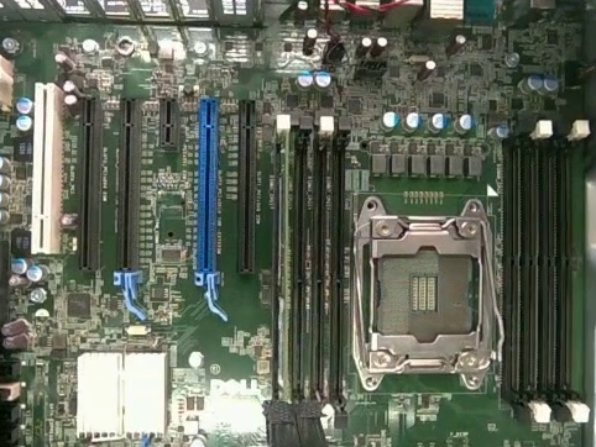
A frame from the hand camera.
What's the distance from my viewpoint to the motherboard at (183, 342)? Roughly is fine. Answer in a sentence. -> The camera is 25 cm from the motherboard at (183, 342).
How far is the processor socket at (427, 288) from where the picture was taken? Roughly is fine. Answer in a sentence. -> It's 27 cm away.
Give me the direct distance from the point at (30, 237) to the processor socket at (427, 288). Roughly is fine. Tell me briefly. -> Looks like 21 cm.
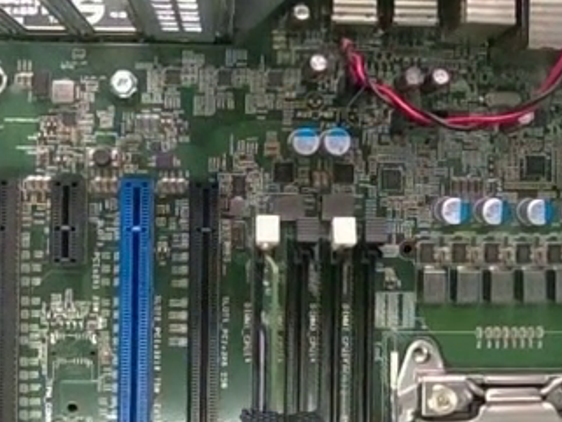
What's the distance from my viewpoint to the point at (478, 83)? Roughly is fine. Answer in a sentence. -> The camera is 22 cm from the point at (478, 83).
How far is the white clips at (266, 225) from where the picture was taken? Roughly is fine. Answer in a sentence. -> It's 20 cm away.
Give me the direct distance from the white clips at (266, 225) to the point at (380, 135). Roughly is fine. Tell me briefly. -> Looks like 5 cm.
